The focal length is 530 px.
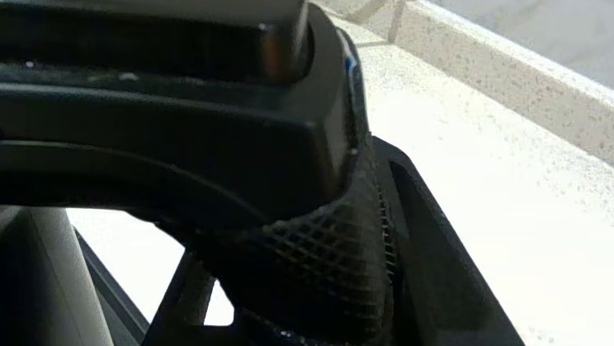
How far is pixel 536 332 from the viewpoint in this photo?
10.92 inches

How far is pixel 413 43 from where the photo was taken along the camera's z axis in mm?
514

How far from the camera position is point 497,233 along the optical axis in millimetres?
335

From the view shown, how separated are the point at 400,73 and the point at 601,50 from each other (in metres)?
0.156

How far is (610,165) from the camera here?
0.414m

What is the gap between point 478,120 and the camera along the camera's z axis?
1.447 feet

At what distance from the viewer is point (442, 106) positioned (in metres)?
0.451

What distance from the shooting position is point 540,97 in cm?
44.0

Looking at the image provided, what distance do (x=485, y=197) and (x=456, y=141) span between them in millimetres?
63

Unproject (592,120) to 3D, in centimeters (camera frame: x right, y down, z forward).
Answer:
(21.6, -3.9, 41.6)

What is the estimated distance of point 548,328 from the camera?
0.282 m

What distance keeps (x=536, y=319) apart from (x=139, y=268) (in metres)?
0.210

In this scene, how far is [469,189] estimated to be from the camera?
1.201 ft

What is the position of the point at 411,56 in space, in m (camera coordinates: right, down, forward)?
(0.098, -0.111, 0.516)

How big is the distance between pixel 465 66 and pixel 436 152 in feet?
0.408

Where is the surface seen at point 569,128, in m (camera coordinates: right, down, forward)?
(0.205, -0.035, 0.430)
